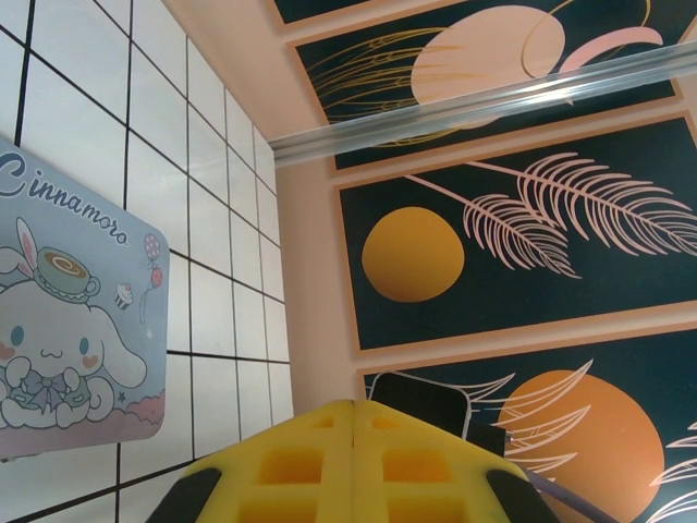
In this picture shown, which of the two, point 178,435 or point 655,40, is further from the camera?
point 655,40

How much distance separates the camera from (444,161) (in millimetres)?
803

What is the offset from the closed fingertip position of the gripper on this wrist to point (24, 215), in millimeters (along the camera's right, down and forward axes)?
(-142, -55, 93)

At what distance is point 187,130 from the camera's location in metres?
0.50

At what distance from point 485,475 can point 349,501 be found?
0.068 feet

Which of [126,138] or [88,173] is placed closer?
[88,173]

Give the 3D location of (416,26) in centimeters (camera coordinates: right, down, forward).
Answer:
(10.3, -34.7, 62.6)

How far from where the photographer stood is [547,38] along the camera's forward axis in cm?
68.1

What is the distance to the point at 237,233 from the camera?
595 millimetres

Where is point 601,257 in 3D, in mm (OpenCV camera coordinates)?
(419, -10, 702)

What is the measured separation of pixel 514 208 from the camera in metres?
0.75

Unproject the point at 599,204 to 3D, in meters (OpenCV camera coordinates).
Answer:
(0.429, -0.101, 0.724)

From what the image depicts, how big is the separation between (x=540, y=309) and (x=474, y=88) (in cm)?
40.9

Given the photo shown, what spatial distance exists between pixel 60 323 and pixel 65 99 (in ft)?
0.70

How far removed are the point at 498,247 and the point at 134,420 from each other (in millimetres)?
645

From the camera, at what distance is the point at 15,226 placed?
0.18 meters

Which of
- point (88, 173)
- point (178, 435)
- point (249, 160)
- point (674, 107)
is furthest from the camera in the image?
point (674, 107)

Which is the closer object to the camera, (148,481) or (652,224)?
(148,481)

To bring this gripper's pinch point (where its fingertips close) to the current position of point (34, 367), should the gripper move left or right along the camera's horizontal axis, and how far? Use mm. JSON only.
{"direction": "left", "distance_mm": 133}

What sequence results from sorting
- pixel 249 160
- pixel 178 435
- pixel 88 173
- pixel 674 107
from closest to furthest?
pixel 88 173, pixel 178 435, pixel 249 160, pixel 674 107

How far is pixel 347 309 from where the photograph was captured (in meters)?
0.77

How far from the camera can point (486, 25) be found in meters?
0.64

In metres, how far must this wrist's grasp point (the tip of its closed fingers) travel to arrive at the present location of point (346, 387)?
0.66

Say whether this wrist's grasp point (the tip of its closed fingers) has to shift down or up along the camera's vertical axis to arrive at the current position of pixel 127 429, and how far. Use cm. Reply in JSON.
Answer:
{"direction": "down", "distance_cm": 5.4}

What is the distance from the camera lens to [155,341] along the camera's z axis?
260 millimetres

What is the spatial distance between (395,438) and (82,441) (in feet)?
0.61

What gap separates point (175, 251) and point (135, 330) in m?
0.20
